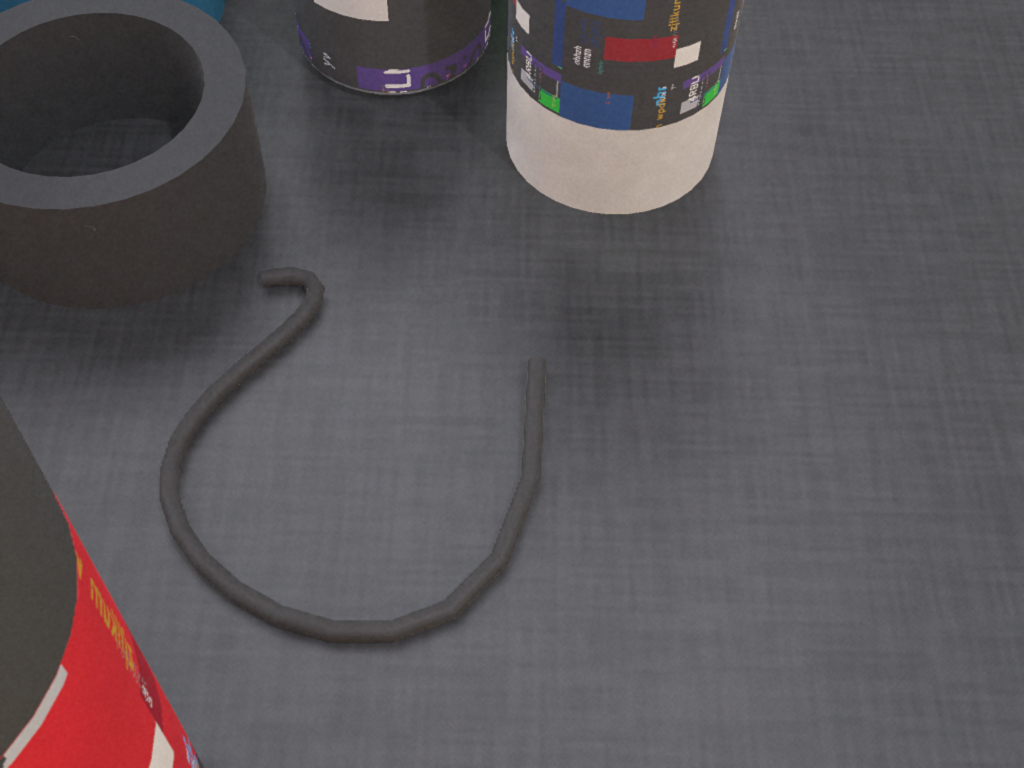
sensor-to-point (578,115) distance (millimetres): 416
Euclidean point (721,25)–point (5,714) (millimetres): 299
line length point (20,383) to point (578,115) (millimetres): 197
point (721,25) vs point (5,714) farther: point (721,25)
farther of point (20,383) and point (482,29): point (482,29)
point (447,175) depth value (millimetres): 460
